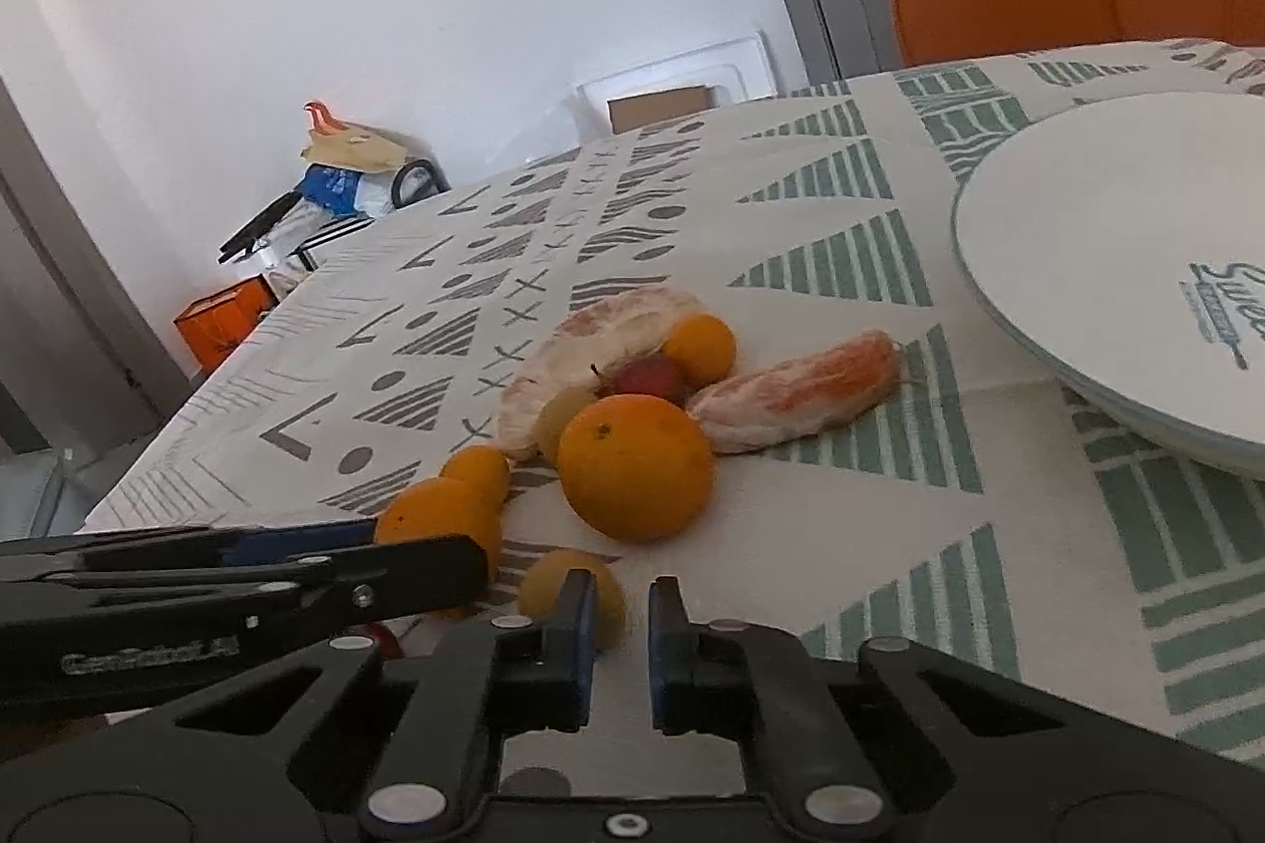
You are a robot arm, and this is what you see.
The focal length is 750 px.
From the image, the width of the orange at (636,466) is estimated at 4.2 centimeters.
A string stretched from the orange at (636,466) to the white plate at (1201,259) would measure 20.4 centimeters.
